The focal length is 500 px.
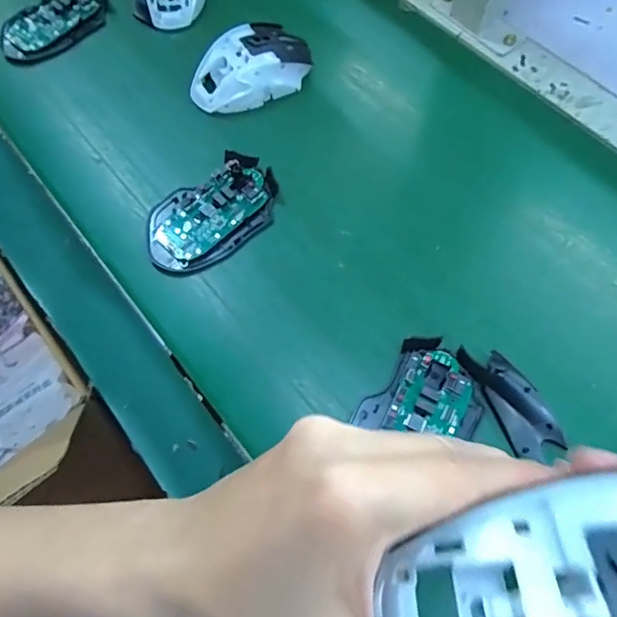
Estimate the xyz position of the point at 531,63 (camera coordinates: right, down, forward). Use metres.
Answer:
(0.214, -0.236, 0.473)

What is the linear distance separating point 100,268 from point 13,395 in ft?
0.880

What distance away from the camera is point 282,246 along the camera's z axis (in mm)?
395

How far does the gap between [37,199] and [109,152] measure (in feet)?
0.235

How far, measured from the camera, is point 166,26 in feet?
1.586

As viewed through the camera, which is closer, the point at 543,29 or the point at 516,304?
the point at 516,304

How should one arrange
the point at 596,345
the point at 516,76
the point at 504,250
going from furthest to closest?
the point at 516,76 → the point at 504,250 → the point at 596,345

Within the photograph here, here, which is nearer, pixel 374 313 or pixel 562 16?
pixel 374 313

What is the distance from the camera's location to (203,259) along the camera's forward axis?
0.382 m

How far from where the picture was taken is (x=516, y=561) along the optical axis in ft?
0.447

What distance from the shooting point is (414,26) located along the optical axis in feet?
1.621

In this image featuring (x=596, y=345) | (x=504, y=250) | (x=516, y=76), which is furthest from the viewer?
(x=516, y=76)

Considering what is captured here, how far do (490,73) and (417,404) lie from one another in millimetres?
337

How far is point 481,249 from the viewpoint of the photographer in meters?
0.413

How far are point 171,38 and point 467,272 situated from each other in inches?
14.20

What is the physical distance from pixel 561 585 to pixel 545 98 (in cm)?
44.7

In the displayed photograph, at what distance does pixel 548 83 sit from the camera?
1.518ft

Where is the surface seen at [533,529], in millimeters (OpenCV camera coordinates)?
(62, 61, 140)

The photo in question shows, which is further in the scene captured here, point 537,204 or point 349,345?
point 537,204

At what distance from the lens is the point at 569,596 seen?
13.0 centimetres

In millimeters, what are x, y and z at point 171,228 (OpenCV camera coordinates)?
(-108, -64, 389)

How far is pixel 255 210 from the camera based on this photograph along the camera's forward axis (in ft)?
1.304

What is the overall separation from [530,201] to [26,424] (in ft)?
1.776
